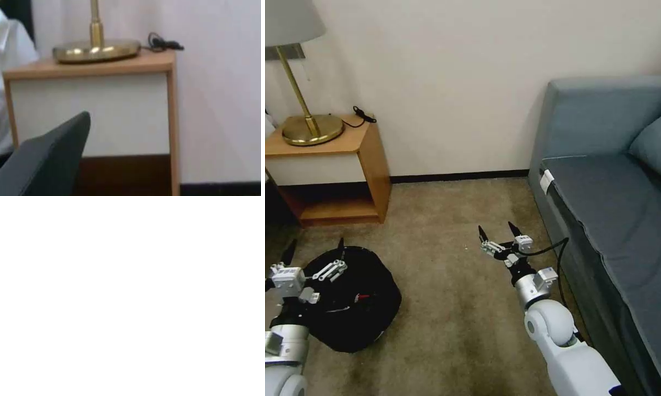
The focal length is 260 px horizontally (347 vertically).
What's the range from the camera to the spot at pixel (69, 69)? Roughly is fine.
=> 602 mm
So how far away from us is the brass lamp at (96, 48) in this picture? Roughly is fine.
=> 643 mm
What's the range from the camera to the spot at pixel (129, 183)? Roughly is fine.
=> 966 mm
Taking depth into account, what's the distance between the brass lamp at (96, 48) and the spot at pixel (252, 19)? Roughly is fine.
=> 518 mm
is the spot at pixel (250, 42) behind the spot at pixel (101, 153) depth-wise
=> Yes
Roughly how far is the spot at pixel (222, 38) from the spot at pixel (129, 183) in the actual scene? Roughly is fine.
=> 508 mm
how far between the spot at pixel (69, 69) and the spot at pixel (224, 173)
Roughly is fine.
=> 629 mm
